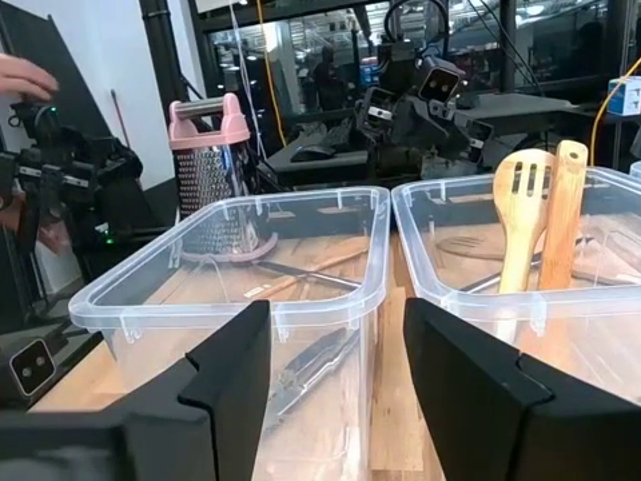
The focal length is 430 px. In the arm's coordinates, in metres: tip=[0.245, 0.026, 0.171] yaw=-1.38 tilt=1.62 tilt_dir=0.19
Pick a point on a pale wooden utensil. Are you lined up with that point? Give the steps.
Pale wooden utensil: at (572, 152)
Going straight down, the gripper lands at: (358, 460)
Offset right in the image: about 0.219 m
Offset up in the image: about 0.273 m
Image right, in the arm's axes = (cos(yaw), sin(yaw)) = (cos(-1.38), sin(-1.38)) = (0.190, -0.982)
Image up, in the arm's axes = (-sin(yaw), cos(yaw)) = (0.982, 0.190)
Move = offset right * image right + offset up * image up = 0.219 * (0.190, -0.982) + 0.273 * (0.982, 0.190) = (0.310, -0.163) m
New position = tip + move = (0.245, 0.026) + (0.310, -0.163) = (0.555, -0.137) m
Distance to move = sqrt(0.310^2 + (-0.163)^2) = 0.350 m
Lined up (within 0.02 m)? 0.350 >= 0.02, so no
